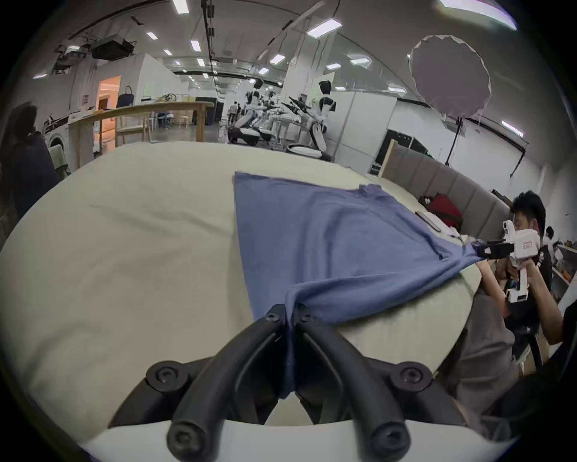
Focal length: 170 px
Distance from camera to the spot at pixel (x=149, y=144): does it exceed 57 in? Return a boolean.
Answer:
False
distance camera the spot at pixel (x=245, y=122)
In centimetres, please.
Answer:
312.9 cm, roughly.
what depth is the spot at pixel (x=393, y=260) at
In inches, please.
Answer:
Maybe 10.1 in.
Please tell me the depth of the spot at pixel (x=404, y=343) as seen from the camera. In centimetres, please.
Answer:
Close to 15.5 cm.
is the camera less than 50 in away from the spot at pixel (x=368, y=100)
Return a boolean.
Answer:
False
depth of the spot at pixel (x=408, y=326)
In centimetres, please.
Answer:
Around 17.6 cm.
